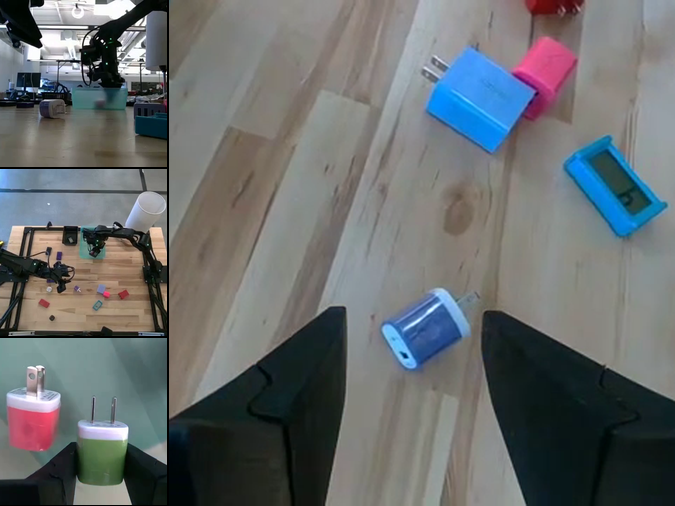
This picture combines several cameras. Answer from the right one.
gripper lateral delta to the small blue-and-white charger at (424,329) ... Right: 0.6 inches
the small blue-and-white charger at (424,329) ahead of fingertips along the gripper's pointing direction ... 4.1 inches
